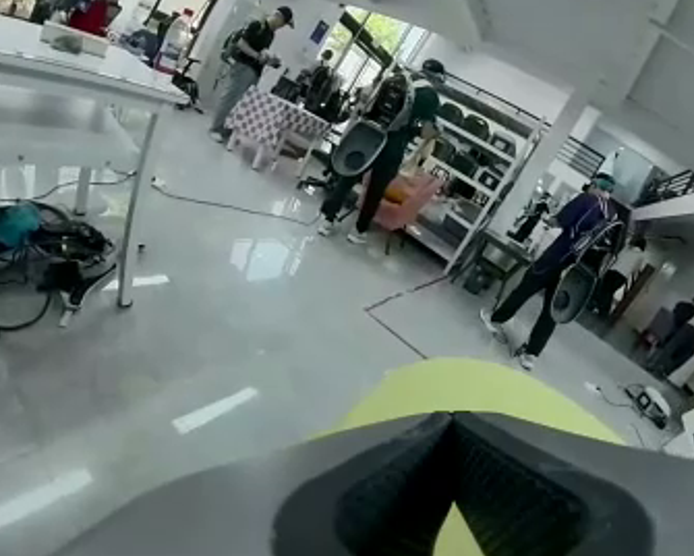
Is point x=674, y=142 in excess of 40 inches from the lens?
Yes.
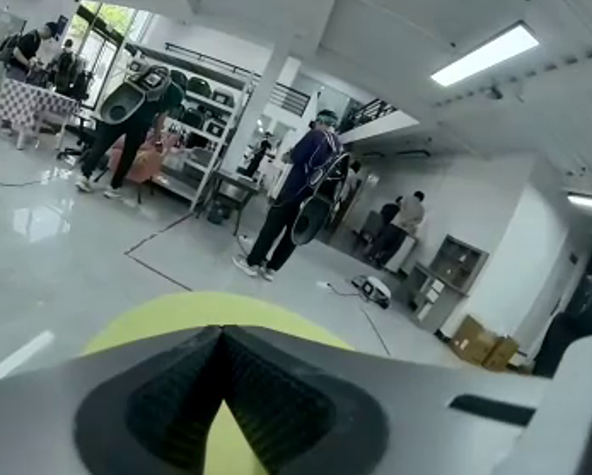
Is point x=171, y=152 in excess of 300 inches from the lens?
No.
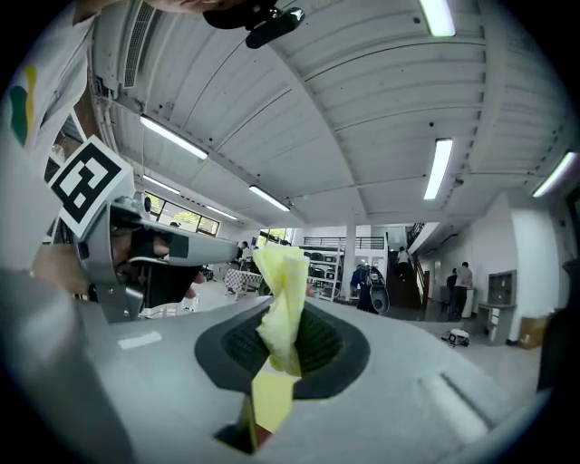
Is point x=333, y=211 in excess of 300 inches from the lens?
No.
